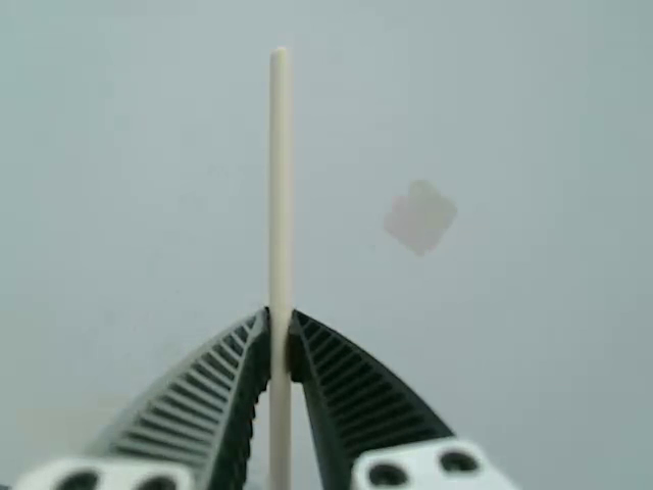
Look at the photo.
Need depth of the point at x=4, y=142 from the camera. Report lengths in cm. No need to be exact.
It's 30 centimeters away.
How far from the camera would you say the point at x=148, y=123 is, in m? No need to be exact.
It's roughly 0.33 meters from the lens.
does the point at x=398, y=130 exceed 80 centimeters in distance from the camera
Nope.
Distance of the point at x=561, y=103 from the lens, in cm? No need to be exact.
Estimated at 41 centimeters.
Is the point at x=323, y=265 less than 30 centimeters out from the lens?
Nope.
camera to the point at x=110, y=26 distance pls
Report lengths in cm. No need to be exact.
About 31 centimeters.
